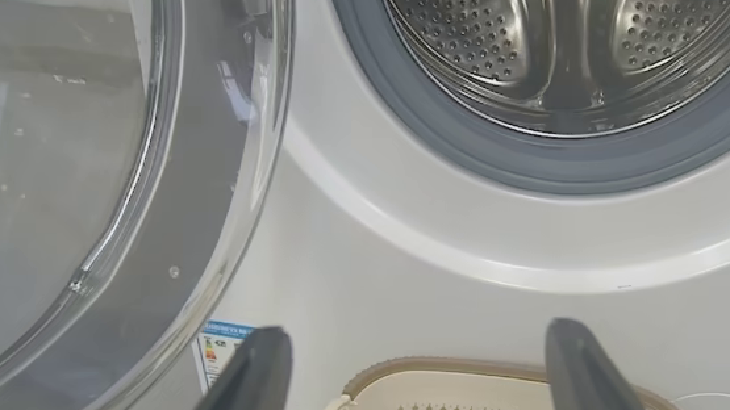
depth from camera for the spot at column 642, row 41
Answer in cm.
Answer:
42.5
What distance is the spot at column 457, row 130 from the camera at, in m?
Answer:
0.448
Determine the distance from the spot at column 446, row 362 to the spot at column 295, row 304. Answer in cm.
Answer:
13.2
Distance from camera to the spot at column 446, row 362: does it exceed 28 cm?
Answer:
Yes.
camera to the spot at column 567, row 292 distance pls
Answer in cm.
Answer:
48.0
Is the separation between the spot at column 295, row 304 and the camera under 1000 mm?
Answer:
Yes.
